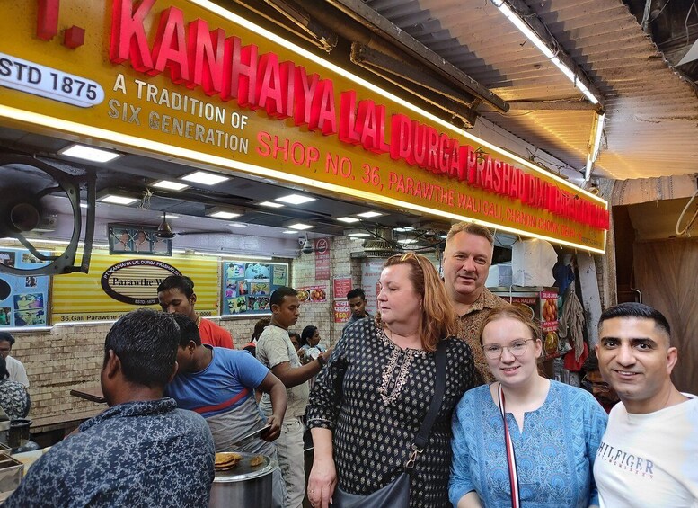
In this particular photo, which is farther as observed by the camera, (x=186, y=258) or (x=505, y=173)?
(x=186, y=258)

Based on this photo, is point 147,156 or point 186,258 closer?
point 147,156

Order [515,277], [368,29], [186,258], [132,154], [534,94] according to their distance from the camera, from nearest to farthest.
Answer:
[132,154], [368,29], [534,94], [515,277], [186,258]

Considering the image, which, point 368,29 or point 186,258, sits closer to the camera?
point 368,29

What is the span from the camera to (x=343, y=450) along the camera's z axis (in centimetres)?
215

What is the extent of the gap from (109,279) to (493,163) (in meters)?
5.97

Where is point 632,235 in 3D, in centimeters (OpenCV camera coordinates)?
(502, -33, 857)

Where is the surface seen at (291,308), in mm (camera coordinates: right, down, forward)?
(-510, 486, 4293)

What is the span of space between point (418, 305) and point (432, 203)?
2.34m

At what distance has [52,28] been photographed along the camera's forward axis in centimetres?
219

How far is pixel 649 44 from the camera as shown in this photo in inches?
153

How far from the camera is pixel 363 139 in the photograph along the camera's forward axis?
3.71 metres

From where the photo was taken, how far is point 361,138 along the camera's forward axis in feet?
12.1

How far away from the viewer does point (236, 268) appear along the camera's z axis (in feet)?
30.9

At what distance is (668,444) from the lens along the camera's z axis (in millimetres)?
1637

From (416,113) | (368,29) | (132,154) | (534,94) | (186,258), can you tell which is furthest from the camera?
(186,258)

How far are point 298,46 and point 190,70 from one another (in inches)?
39.9

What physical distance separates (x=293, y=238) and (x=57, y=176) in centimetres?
771

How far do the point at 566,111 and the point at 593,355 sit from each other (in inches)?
111

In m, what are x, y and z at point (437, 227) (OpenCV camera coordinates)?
(0.97, -0.29, 5.31)

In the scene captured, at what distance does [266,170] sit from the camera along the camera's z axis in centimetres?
307

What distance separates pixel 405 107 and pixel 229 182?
178 centimetres

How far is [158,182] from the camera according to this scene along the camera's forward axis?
3.31 metres
